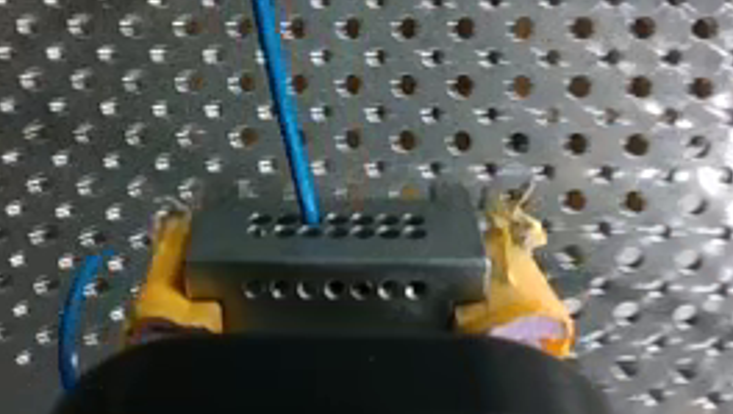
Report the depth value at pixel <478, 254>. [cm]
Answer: approximately 12.1 cm
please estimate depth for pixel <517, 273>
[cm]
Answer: approximately 12.8 cm
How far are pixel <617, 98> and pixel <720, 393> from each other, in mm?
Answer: approximately 114 mm
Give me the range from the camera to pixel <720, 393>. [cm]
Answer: approximately 30.9 cm
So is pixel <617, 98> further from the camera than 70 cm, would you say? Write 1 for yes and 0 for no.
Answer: 0
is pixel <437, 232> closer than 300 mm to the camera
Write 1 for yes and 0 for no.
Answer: 1
